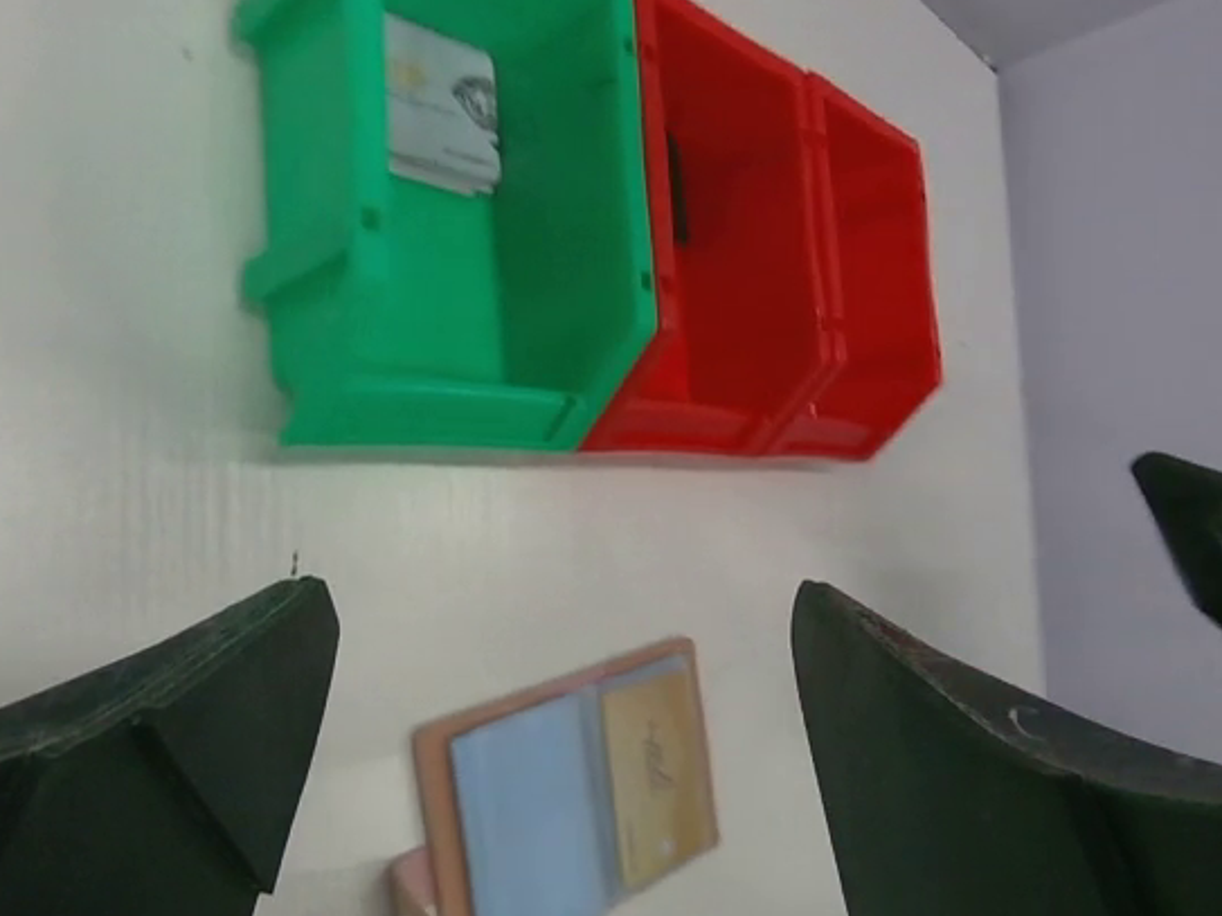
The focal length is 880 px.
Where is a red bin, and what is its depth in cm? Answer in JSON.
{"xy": [741, 352], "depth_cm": 41.9}
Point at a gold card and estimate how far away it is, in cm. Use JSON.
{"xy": [651, 716], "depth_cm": 40.5}
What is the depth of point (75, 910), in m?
0.07
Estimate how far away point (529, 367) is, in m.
0.35
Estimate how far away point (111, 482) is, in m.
0.26
